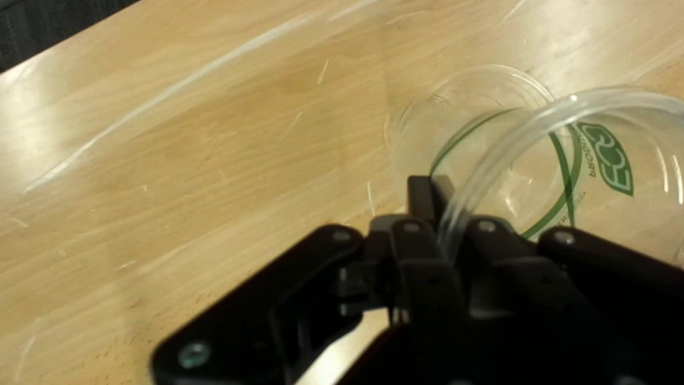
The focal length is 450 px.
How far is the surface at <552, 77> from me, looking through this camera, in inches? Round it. Roughly 14in.
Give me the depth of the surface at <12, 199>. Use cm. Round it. Somewhere near 33cm.
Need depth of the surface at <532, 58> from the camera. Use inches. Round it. The camera is 14in from the surface at <532, 58>.
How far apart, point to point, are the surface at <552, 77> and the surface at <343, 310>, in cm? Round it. Around 32cm.
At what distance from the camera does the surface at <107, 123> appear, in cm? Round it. Estimated at 33cm.
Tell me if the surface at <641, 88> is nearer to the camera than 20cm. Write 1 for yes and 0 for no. 0
